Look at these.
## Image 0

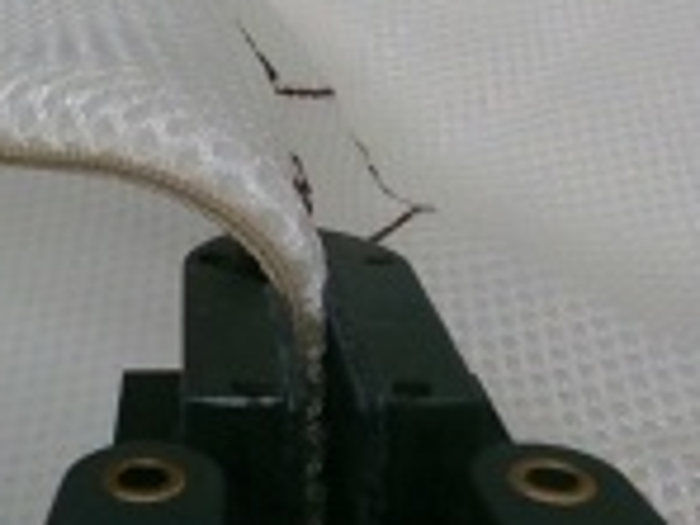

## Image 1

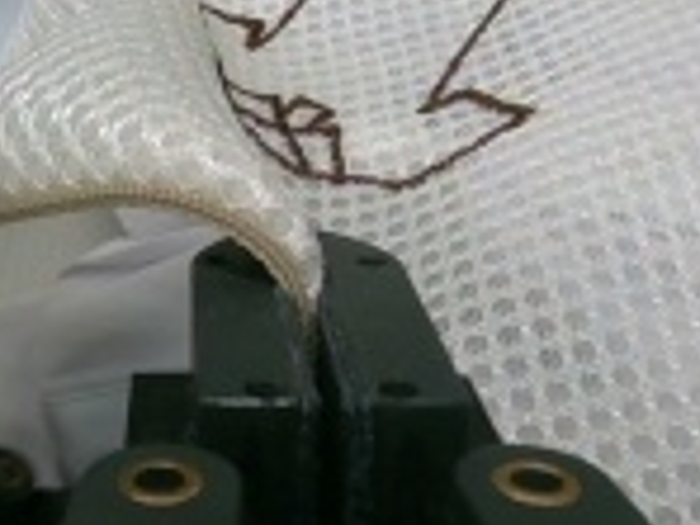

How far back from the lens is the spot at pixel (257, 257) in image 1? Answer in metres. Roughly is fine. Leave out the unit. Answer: 0.11
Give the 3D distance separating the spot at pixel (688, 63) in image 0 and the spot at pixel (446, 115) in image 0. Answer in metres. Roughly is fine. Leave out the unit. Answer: 0.06
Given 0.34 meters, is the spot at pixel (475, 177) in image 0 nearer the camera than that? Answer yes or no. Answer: yes
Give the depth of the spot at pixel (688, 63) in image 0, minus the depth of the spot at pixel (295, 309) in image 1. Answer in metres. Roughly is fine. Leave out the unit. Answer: 0.15
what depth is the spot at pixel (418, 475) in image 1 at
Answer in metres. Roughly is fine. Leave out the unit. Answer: 0.08
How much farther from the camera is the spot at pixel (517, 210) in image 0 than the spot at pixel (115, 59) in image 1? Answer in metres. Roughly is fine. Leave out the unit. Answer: 0.09
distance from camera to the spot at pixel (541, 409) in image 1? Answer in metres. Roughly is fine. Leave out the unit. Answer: 0.12
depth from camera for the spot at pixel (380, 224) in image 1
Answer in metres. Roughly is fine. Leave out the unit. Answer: 0.15
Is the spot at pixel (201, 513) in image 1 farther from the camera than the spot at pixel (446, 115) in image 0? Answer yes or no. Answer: no
